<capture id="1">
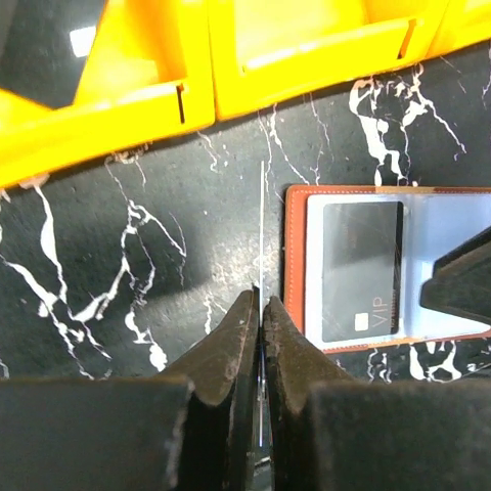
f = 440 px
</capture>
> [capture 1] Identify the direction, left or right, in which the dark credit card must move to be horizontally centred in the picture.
Left.
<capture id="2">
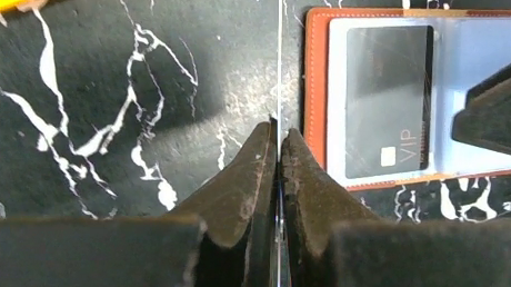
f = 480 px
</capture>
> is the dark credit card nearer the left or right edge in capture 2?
Right.
